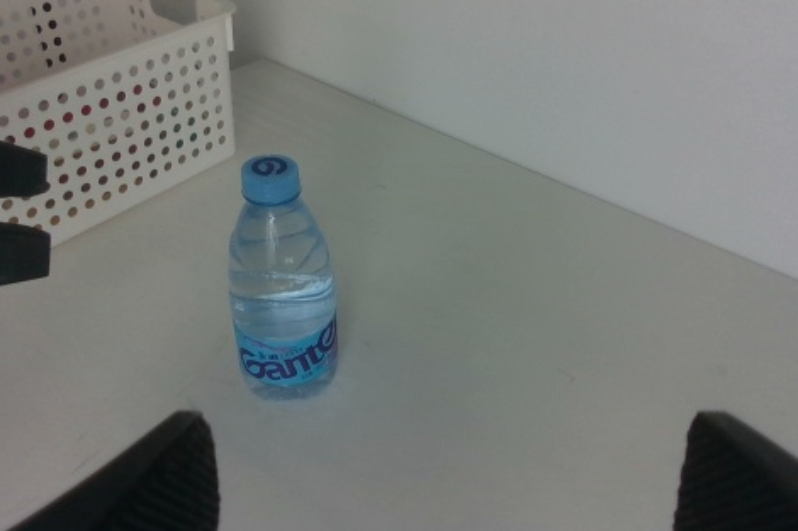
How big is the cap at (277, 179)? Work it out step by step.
True size: about 3.1 cm
Edges: (241, 179), (299, 179)
Size in pixels = 299 - 241 = 58 px
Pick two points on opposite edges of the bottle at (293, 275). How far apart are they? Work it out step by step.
True size: about 6.0 cm
Edges: (229, 278), (332, 274)
Size in pixels = sqrt((332 - 229)^2 + (278 - 274)^2) = 103 px
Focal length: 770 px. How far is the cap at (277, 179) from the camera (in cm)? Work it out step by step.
Distance = focal length * true size / size in pixels = 770 * 3.1 / 58 = 41.2 cm
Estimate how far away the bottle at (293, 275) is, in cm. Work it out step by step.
Distance = focal length * true size / size in pixels = 770 * 6.0 / 103 = 44.9 cm
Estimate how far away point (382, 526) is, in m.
0.435
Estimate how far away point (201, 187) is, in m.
0.711
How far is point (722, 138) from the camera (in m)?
0.607
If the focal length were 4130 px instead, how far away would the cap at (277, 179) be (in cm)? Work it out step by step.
Distance = focal length * true size / size in pixels = 4130 * 3.1 / 58 = 220.7 cm
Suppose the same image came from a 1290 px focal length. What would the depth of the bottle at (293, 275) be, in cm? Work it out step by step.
Distance = focal length * true size / size in pixels = 1290 * 6.0 / 103 = 75.1 cm
